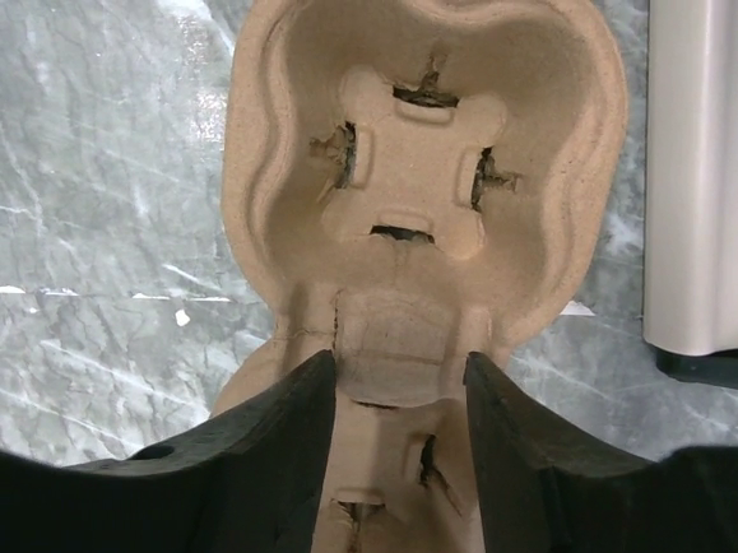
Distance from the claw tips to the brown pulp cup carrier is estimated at 8 centimetres.
